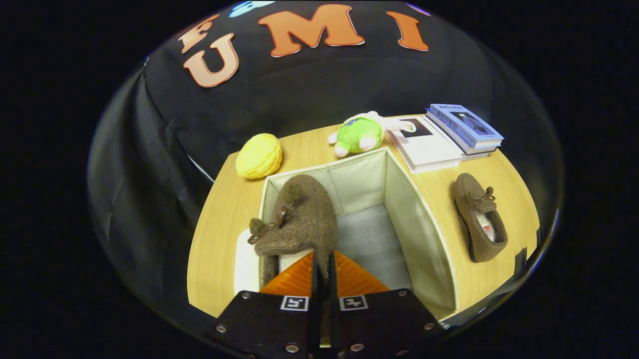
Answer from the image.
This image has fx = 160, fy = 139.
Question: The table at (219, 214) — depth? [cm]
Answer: 42.4 cm.

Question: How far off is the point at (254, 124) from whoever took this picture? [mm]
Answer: Somewhere near 672 mm.

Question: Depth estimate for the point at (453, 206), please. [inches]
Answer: It's about 10.9 in away.

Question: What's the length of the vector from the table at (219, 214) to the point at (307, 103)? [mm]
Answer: Estimated: 585 mm.

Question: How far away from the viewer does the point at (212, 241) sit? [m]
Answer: Close to 0.359 m.

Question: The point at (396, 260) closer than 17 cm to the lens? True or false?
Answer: false

